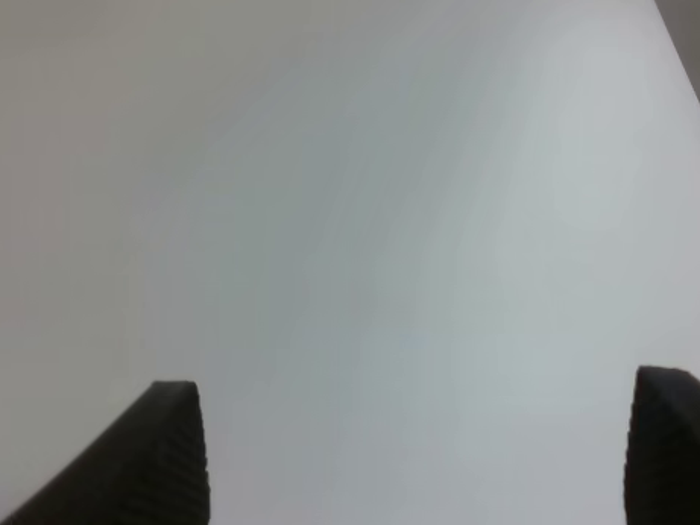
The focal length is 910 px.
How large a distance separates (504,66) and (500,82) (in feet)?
0.039

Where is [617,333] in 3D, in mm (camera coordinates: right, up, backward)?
(88, -23, -298)

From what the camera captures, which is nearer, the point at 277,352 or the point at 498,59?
the point at 277,352

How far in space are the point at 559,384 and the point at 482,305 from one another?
0.038 metres

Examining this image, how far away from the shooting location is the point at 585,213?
333 mm

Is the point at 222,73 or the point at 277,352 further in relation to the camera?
the point at 222,73

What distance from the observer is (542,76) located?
1.260 ft

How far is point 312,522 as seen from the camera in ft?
0.846

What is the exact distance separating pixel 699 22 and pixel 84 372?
2.280 ft

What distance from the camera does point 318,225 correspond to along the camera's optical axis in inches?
12.99

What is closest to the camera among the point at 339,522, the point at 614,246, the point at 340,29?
the point at 339,522

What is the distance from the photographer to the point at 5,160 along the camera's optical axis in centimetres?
34.8

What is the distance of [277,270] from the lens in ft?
1.038

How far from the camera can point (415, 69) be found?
0.387m

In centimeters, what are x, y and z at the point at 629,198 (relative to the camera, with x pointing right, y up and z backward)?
(10.5, 2.4, -33.8)

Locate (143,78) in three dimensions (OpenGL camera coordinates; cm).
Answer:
(-8.5, 7.6, -38.2)

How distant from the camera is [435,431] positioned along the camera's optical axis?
27.6 centimetres

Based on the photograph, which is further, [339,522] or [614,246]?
[614,246]

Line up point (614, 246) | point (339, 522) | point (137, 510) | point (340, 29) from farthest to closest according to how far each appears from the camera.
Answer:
point (340, 29) → point (614, 246) → point (339, 522) → point (137, 510)

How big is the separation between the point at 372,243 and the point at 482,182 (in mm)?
52

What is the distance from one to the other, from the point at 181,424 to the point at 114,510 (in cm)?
2.0

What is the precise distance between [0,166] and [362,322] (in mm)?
150

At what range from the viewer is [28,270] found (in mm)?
315
